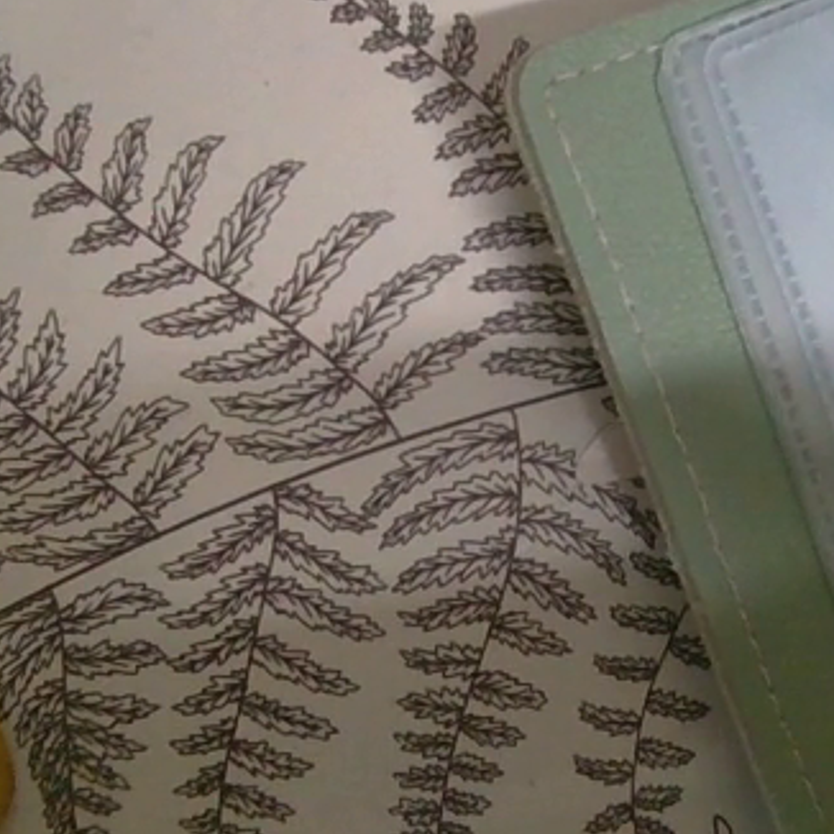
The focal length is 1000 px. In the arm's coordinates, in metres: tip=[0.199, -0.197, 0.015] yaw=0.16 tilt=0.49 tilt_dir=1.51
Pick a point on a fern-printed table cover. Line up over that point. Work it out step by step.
Fern-printed table cover: at (113, 359)
Spot straight below the gripper: (474, 698)
Gap right in the image ~ -0.035 m
Gap up in the image ~ 0.034 m
Image right, in the arm's axes = (cos(yaw), sin(yaw)) = (cos(0.16), sin(0.16)) = (0.987, 0.159)
Image up, in the arm's axes = (-sin(yaw), cos(yaw)) = (-0.159, 0.987)
Move = gap right * image right + gap up * image up = -0.035 * (0.987, 0.159) + 0.034 * (-0.159, 0.987) = (-0.040, 0.028) m
New position = tip + move = (0.199, -0.197) + (-0.040, 0.028) = (0.159, -0.169) m
Length of the move = sqrt((-0.040)**2 + 0.028**2) = 0.049 m
Already lined up (within 0.02 m)? 0.049 >= 0.02, so no
